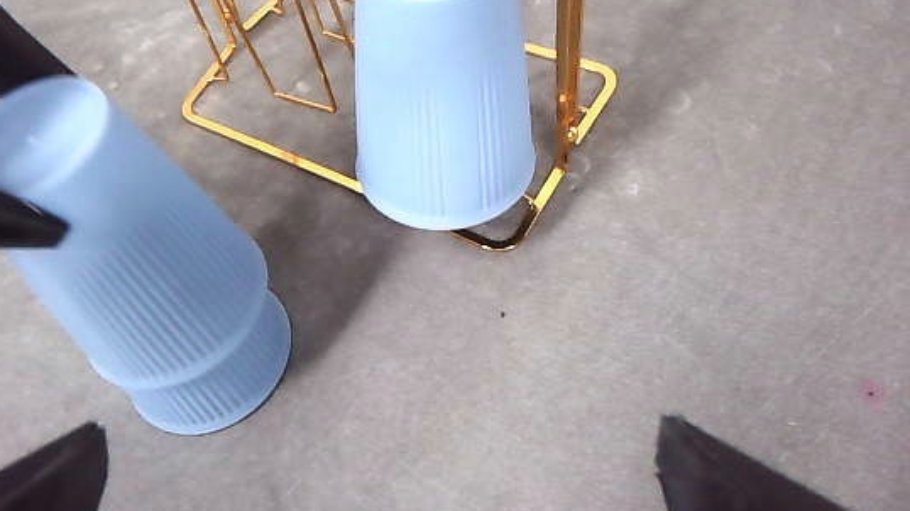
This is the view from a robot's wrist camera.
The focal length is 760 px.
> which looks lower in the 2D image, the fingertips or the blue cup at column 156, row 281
the fingertips
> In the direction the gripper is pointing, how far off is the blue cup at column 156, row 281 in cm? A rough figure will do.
15 centimetres
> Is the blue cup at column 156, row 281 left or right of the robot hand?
left
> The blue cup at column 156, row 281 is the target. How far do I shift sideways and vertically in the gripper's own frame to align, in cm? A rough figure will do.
left 8 centimetres, down 3 centimetres
